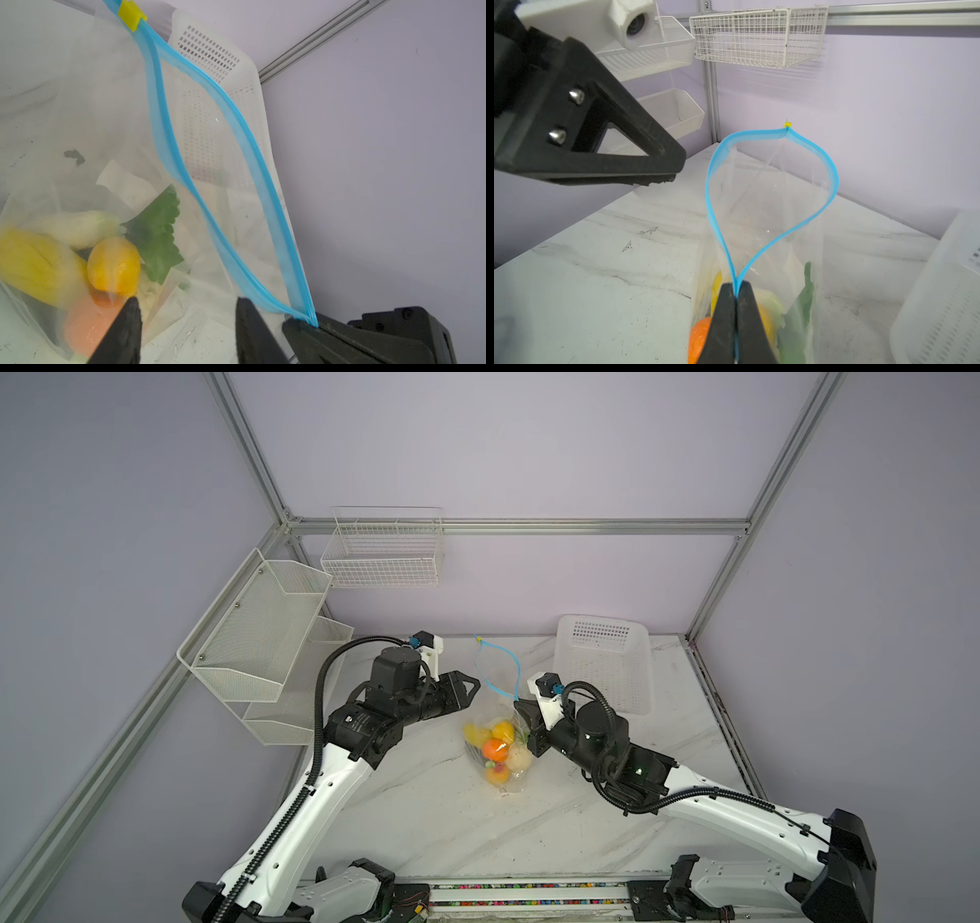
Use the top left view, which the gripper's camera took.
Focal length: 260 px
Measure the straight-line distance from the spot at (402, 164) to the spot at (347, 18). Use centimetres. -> 38 centimetres
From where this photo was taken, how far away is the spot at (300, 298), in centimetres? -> 16 centimetres
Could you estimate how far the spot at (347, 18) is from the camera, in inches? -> 29 inches
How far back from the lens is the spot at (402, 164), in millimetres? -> 707 millimetres
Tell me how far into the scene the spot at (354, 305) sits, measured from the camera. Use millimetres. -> 787 millimetres
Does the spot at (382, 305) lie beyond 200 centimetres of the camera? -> no
